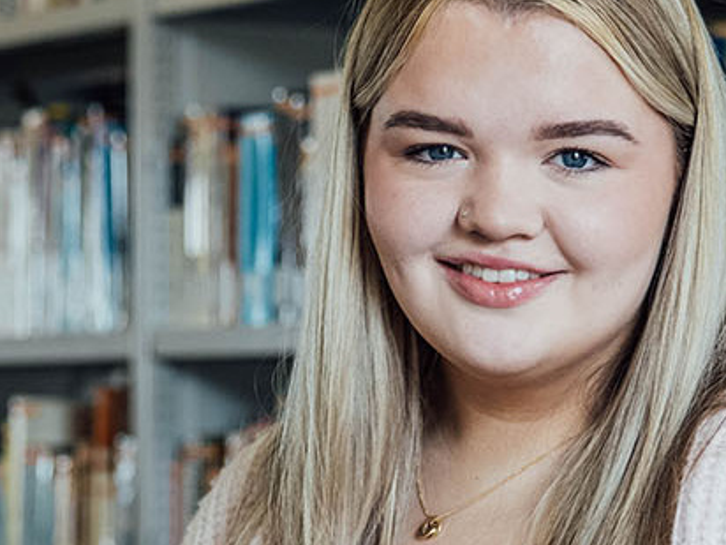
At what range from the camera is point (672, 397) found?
1.30m

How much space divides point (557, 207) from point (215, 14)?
135 centimetres

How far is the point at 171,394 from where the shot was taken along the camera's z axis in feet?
8.47

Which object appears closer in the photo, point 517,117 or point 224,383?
point 517,117

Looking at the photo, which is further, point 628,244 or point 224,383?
point 224,383

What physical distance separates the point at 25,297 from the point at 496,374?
1.52 metres

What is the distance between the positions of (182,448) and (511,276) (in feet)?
4.34

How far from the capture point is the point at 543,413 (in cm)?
140

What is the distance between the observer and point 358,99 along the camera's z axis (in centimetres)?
139

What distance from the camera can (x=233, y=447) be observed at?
99.2 inches

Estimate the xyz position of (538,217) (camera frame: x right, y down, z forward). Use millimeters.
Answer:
(97, -30, 1276)

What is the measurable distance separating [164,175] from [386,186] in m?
1.28

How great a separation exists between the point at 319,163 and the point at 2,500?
1.42m

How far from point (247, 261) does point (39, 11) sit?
0.47 metres

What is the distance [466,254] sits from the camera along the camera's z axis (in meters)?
1.31

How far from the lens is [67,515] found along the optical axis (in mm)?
2696

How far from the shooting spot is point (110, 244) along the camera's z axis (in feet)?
8.73

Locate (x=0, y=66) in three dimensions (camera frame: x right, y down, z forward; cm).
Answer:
(-49, -28, 312)

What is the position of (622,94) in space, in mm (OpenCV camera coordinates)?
(144, -98, 1274)

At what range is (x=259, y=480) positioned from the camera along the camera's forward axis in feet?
5.08
